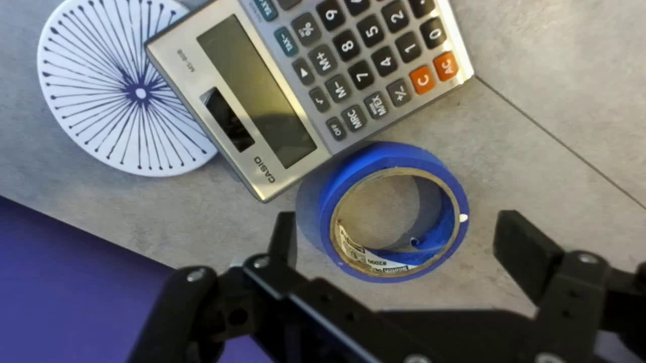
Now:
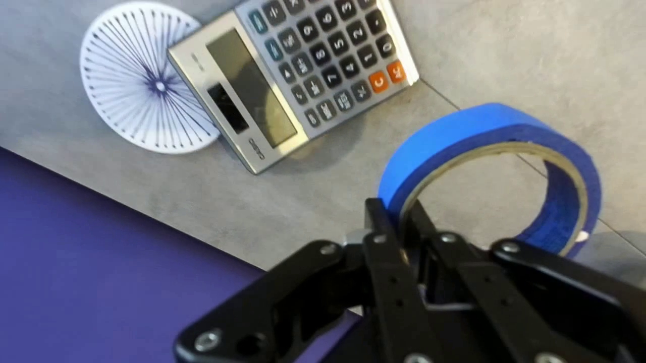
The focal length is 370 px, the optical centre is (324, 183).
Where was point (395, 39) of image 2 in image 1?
[445, 24]
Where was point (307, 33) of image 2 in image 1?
[329, 19]
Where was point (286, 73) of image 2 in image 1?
[303, 72]
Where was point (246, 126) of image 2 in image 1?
[251, 141]
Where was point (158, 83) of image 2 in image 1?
[138, 90]
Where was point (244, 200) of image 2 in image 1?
[250, 231]
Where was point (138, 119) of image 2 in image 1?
[114, 136]
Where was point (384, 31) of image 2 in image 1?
[431, 13]
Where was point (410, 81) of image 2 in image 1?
[460, 79]
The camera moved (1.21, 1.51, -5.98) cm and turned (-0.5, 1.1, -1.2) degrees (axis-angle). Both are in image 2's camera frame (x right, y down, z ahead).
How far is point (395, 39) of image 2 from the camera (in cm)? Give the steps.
In image 1: (445, 24)
Lens distortion: small
Without the rotation = (445, 24) rotated by (0.5, -1.1, 1.2) degrees = (441, 24)
Disparity in x = 441 − 395 = 46 px
Pixels from centre = 441 − 324 = 117 px
Depth = (focal length × move right − pixels from centre × move ahead) / disparity = (370 × 1.21 − 117 × (-5.98)) / 46 = (447.7 − (-699.66)) / 46 = 1147.36 / 46 = 24.9 cm
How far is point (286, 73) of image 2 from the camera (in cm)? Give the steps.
In image 1: (303, 72)
Lens distortion: small
Without the rotation = (303, 72) rotated by (0.5, -1.1, 1.2) degrees = (298, 68)
Disparity in x = 298 − 286 = 12 px
Pixels from centre = 298 − 324 = -26 px
Depth = (focal length × move right − pixels from centre × move ahead) / disparity = (370 × 1.21 − (-26) × (-5.98)) / 12 = (447.7 − 155.48) / 12 = 292.22 / 12 = 24.4 cm
